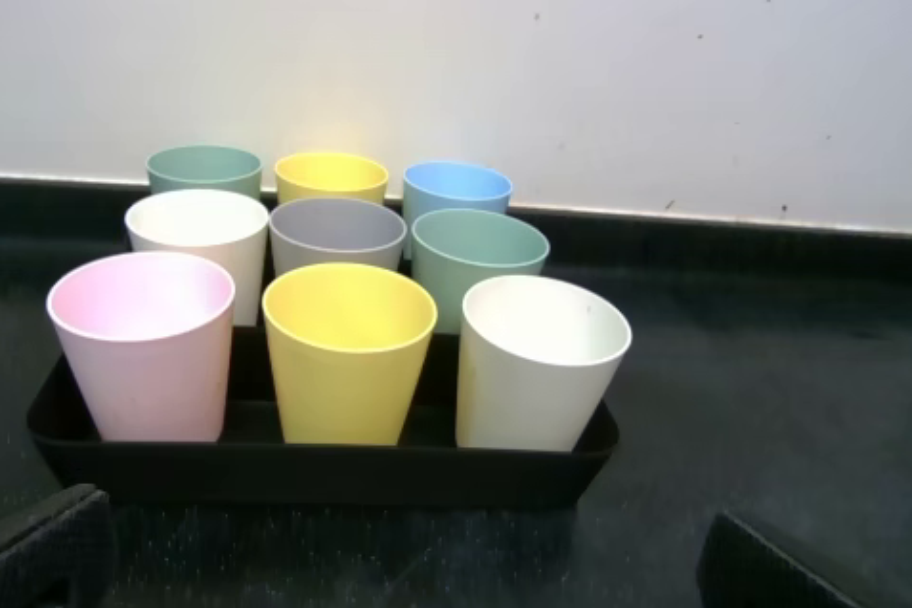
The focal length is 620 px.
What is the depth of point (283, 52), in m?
0.42
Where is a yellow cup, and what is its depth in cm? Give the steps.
Position in the image: (352, 314)
Opposite edges: (349, 264), (349, 442)
Apparent span = 442 - 264 = 178 px
True span ~ 8.4 cm
Distance = focal length * true span / apparent span = 620 * 8.4 / 178 = 29.3 cm
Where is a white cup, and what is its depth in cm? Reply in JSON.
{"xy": [543, 331], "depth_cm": 30.7}
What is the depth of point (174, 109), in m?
0.43
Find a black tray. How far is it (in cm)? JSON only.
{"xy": [255, 469], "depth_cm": 26.6}
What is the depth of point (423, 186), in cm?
43.3
